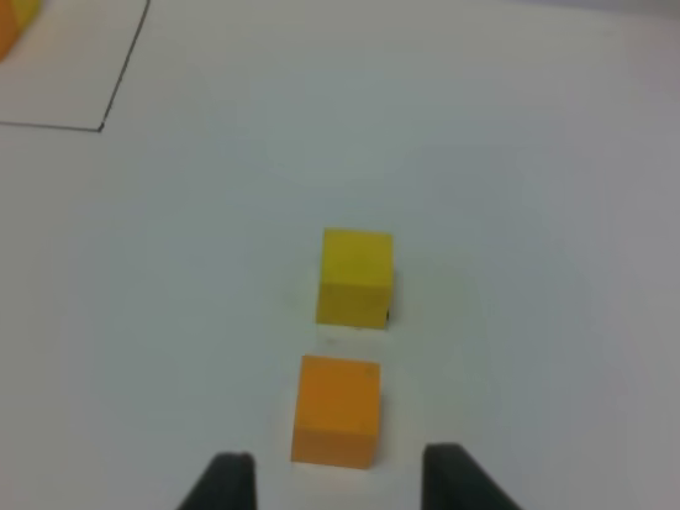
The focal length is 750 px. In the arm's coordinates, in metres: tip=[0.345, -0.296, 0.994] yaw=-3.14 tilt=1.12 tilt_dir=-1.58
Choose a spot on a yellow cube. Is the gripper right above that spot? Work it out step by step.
Yellow cube: at (356, 277)
Going straight down, the gripper lands: below the picture
Gap right in the picture ≈ 0.036 m
Gap up in the picture ≈ 0.216 m
Picture right, in the arm's axes = (cos(yaw), sin(yaw)) = (cos(-3.14), sin(-3.14)) = (-1.000, -0.002)
Picture up, in the arm's axes = (-sin(yaw), cos(yaw)) = (0.002, -1.000)
Move = gap right × picture right + gap up × picture up = 0.036 × (-1.000, -0.002) + 0.216 × (0.002, -1.000) = (-0.036, -0.216) m
New position = tip + move = (0.345, -0.296) + (-0.036, -0.216) = (0.309, -0.512) m
Length of the move = √((-0.036)² + (-0.216)²) = 0.219 m
Lined up (within 0.02 m)? 0.219 ≥ 0.02, so no
